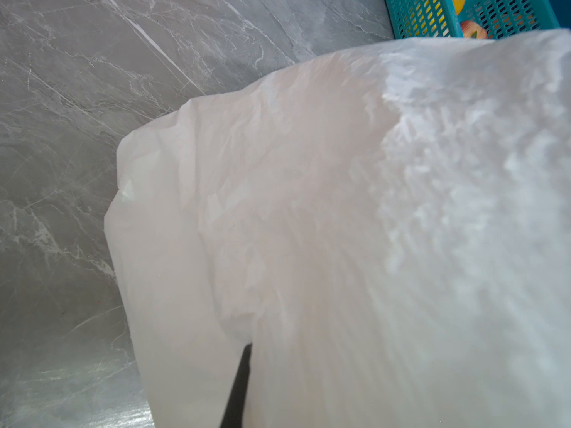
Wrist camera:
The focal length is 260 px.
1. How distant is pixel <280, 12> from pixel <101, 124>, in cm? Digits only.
30.2
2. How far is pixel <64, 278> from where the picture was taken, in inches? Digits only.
8.3
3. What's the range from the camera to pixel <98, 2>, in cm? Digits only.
28.2
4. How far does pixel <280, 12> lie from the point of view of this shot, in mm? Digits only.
391
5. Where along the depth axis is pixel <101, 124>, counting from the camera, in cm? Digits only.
25.3
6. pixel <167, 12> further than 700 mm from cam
No.
